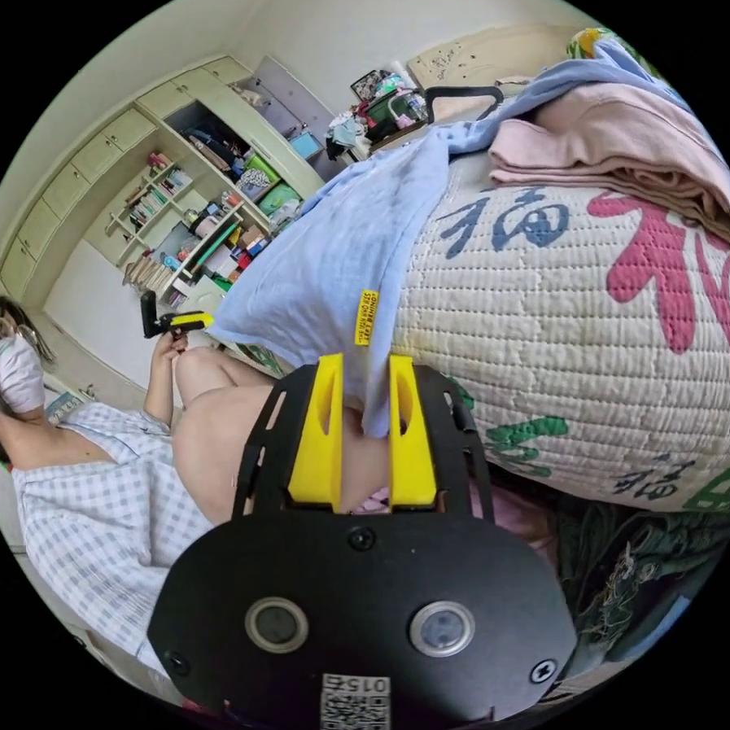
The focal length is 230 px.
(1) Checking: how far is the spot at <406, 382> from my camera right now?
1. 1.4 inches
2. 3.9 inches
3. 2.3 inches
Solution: 2
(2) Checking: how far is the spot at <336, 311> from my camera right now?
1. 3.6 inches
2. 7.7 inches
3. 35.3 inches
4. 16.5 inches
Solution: 2
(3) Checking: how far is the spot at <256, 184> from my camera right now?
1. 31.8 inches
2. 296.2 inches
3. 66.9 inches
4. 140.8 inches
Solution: 3
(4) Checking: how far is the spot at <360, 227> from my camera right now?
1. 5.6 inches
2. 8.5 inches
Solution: 2
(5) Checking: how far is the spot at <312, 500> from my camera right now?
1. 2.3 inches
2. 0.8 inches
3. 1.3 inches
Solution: 1
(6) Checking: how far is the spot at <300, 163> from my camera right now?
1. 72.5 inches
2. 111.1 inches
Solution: 1
